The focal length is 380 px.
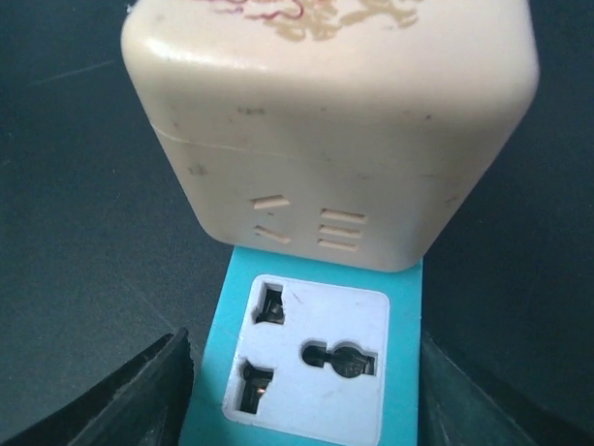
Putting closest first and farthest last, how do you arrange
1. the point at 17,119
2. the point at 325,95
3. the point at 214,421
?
the point at 325,95 < the point at 214,421 < the point at 17,119

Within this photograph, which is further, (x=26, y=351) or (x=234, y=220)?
(x=26, y=351)

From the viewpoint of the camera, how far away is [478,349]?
0.363ft

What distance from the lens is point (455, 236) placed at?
0.426ft

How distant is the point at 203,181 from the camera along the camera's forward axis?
0.07m

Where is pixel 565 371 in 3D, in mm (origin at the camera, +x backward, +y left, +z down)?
(-106, -74, 41)

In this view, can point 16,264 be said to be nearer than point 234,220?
No

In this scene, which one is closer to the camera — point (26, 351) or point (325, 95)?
point (325, 95)

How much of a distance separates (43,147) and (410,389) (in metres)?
0.17

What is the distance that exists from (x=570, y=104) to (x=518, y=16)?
0.450 feet

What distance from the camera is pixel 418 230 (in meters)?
0.07

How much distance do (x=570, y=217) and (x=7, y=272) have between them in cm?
19.9

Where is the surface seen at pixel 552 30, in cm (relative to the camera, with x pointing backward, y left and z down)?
(-18.1, -12.1, -9.1)

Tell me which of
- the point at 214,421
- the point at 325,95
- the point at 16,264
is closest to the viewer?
the point at 325,95

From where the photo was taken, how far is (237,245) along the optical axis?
0.10 m

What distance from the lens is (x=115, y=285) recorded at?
0.13 metres

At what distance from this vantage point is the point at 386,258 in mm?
84

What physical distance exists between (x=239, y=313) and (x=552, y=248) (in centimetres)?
10.4

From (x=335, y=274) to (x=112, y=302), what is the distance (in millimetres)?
80

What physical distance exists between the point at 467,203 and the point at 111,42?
0.20 meters

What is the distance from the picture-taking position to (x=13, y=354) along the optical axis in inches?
4.69

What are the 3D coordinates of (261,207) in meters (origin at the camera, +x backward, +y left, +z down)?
(-0.075, 0.007, -0.003)

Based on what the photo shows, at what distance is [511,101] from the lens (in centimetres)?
4.6
